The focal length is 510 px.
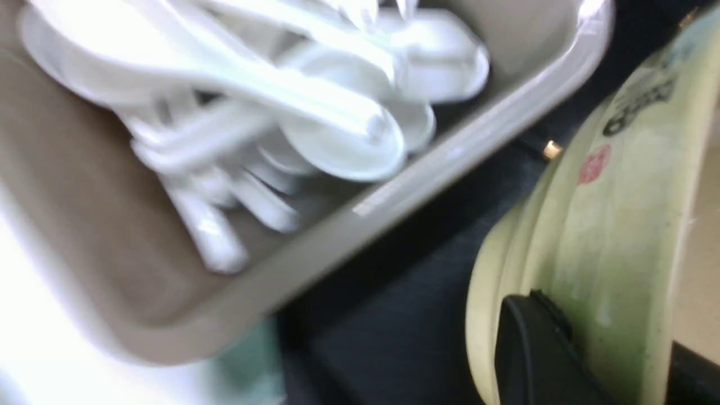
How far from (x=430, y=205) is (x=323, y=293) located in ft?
0.252

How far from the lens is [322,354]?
0.907 feet

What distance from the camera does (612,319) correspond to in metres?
0.093

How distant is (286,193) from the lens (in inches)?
10.78

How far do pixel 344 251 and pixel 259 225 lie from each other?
100 millimetres

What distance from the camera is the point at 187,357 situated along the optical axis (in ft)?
0.596

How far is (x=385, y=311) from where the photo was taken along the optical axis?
27.7cm

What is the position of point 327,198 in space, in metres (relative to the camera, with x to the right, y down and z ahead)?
(-0.019, -0.005, 0.273)

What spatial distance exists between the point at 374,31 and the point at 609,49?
5.90 inches

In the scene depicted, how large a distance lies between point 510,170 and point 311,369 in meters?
0.154

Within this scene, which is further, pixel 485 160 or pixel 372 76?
pixel 485 160

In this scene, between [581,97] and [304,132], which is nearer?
[304,132]

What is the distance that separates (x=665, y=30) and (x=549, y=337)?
0.882ft

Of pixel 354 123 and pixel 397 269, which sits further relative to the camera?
pixel 397 269

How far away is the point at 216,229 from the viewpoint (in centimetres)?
25.6

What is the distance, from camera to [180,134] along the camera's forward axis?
237 mm

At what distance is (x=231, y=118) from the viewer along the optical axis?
235mm

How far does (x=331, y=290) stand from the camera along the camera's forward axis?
0.280 metres

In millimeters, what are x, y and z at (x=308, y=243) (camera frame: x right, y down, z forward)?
(-20, 13, 186)

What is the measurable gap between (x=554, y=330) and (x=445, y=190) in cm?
18.8

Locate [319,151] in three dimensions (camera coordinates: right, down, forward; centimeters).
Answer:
(-1.9, -2.6, 22.6)
